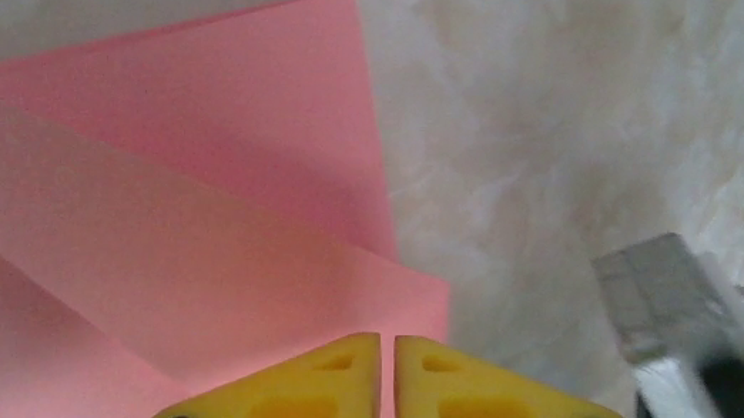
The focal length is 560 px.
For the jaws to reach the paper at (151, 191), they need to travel 42 millimetres to the left, 23 millimetres up and 16 millimetres forward.
